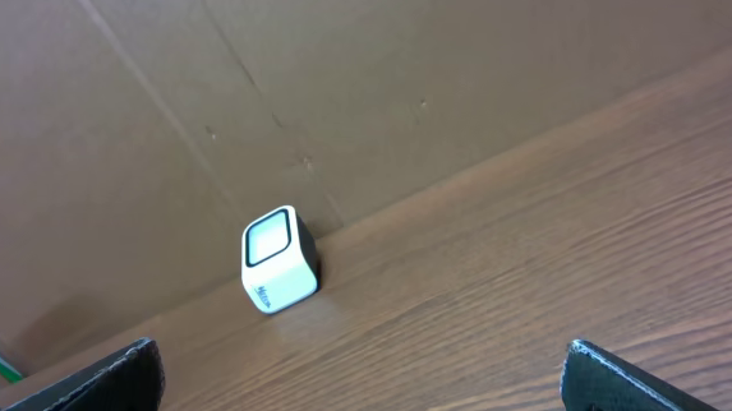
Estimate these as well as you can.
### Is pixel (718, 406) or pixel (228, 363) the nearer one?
Pixel (718, 406)

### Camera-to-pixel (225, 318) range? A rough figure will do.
24 inches

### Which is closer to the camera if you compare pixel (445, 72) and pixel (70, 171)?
Pixel (445, 72)

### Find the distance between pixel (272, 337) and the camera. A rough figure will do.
20 inches

